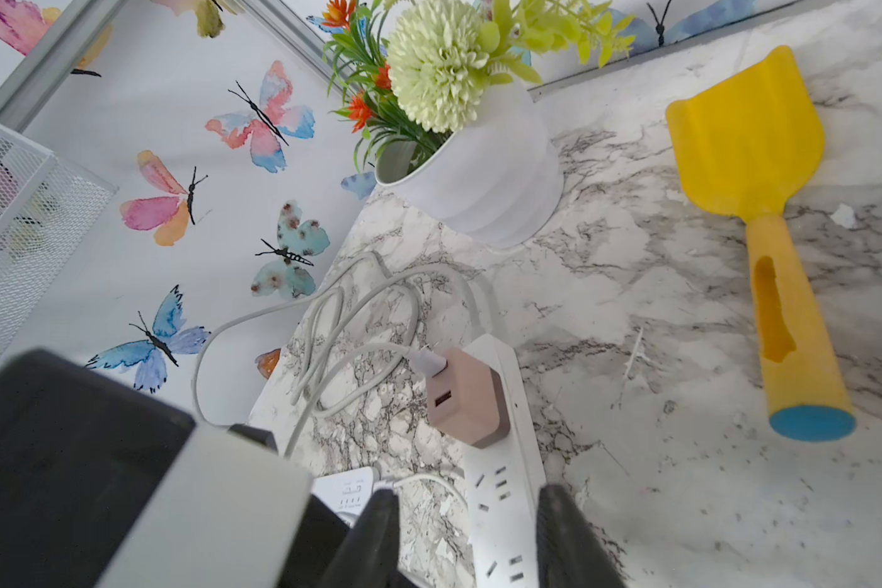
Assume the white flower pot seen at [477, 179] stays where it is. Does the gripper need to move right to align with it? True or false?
true
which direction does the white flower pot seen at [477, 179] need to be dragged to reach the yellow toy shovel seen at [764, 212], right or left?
right
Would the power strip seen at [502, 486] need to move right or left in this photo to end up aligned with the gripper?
left
